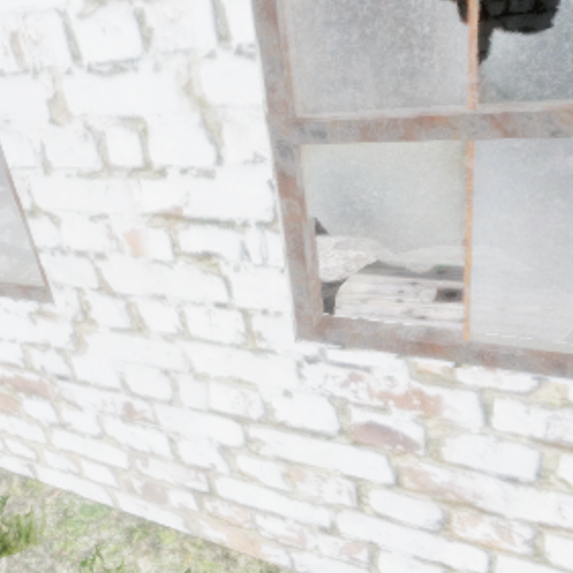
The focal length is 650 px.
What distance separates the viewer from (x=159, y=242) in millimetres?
3247

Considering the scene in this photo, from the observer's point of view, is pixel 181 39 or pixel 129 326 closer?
pixel 181 39

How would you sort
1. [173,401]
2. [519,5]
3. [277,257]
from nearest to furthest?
[277,257] → [173,401] → [519,5]

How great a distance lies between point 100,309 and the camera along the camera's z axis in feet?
12.1

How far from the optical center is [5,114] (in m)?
3.27

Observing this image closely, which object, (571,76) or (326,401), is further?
(571,76)

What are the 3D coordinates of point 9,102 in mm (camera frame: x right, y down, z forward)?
(-1427, -931, 3215)

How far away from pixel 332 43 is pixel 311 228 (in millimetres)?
9853

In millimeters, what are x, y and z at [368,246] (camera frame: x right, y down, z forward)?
(832, -399, 7299)

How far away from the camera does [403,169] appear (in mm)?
9305

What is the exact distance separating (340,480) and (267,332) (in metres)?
0.95

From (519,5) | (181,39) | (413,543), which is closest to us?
(181,39)

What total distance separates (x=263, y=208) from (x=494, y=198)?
224 inches

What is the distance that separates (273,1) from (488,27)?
9.47 m

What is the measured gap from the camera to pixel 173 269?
3.29 m

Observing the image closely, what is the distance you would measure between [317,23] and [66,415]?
9.54 m

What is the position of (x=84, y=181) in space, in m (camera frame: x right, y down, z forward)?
(-1.05, -0.53, 3.26)

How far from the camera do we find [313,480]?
142 inches

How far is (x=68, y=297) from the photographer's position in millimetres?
3761

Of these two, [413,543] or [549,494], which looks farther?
[413,543]

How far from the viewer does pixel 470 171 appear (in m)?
8.87

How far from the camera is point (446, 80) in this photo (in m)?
11.6

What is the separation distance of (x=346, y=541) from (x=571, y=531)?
1.22 meters
